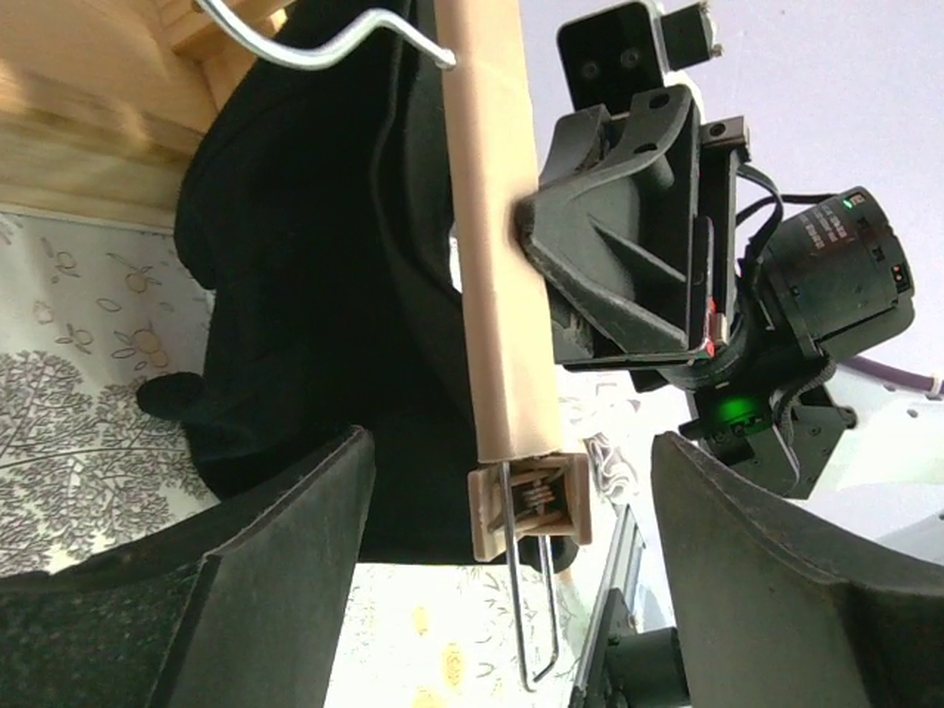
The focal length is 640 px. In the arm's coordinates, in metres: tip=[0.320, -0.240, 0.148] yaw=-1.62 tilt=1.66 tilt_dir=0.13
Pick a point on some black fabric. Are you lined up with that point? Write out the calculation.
Black fabric: at (313, 210)
Where the gripper would land if it went straight down: (510, 443)
Error right in the picture ~ -0.045 m
Error up in the picture ~ 0.092 m
Picture right, in the arm's axes = (cos(yaw), sin(yaw)) = (cos(-1.62), sin(-1.62)) = (-0.049, -0.999)
Picture up, in the arm's axes = (-sin(yaw), cos(yaw)) = (0.999, -0.049)
Move = error right * picture right + error up * picture up = -0.045 * (-0.049, -0.999) + 0.092 * (0.999, -0.049) = (0.094, 0.040) m
New position = tip + move = (0.320, -0.240) + (0.094, 0.040) = (0.414, -0.200) m
Length of the move = sqrt(0.094**2 + 0.040**2) = 0.102 m
Lined up (within 0.02 m)? 0.102 >= 0.02, so no
